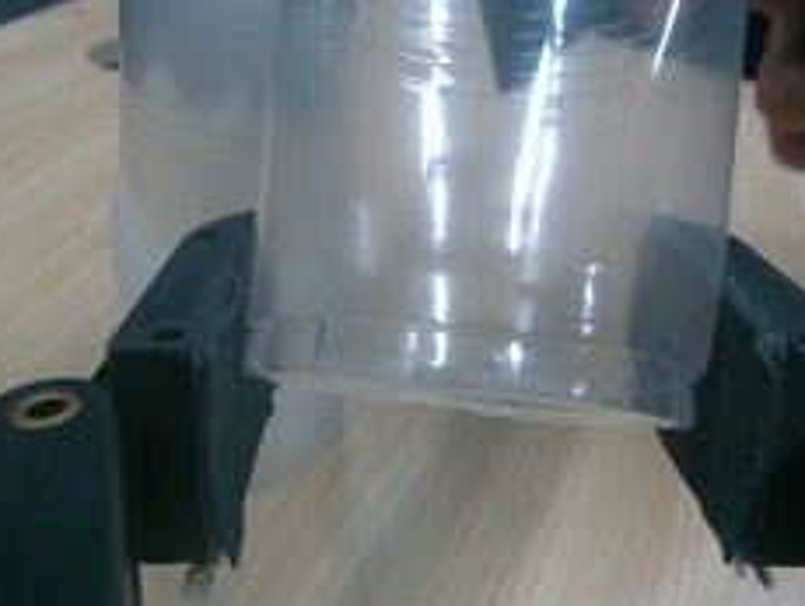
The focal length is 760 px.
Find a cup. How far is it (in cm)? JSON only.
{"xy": [491, 271], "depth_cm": 7.4}
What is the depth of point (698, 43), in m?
0.07
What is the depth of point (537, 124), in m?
0.07
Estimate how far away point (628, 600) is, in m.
0.23
